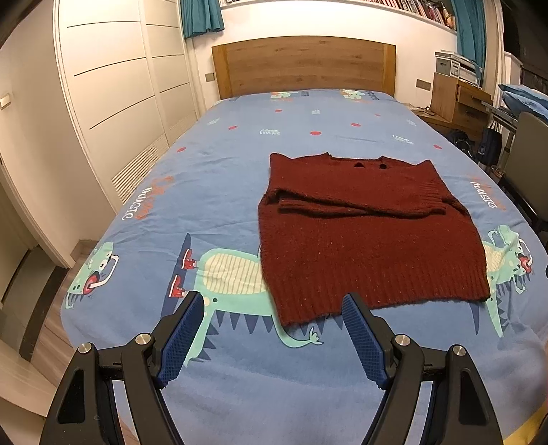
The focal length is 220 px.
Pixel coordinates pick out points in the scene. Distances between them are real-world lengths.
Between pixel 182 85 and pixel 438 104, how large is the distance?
2226 mm

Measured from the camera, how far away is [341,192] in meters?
0.445

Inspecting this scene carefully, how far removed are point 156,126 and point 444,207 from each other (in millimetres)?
1534

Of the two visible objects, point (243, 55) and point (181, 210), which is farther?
point (243, 55)

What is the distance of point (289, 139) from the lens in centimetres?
75.9

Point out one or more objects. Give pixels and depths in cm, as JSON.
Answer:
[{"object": "blue dinosaur-print bed", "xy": [234, 194], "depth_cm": 51.4}, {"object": "wooden headboard", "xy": [302, 65], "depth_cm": 151.5}, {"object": "dark red knitted sweater", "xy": [371, 237], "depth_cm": 36.8}]

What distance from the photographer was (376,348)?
6.9cm

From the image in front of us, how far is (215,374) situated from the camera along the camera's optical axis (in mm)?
237

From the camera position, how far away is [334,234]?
1.263 feet

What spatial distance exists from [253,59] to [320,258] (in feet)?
6.236

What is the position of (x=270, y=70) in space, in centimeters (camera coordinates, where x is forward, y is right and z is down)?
(158.9, -2.9, -129.9)

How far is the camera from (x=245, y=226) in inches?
16.78

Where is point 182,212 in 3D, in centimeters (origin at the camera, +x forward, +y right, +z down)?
(48.7, -21.3, -2.5)

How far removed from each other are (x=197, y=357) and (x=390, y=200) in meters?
0.456

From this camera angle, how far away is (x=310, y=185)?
1.525ft

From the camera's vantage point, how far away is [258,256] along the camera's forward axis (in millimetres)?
371

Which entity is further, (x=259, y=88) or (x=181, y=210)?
(x=259, y=88)

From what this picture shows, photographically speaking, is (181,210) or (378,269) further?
(181,210)
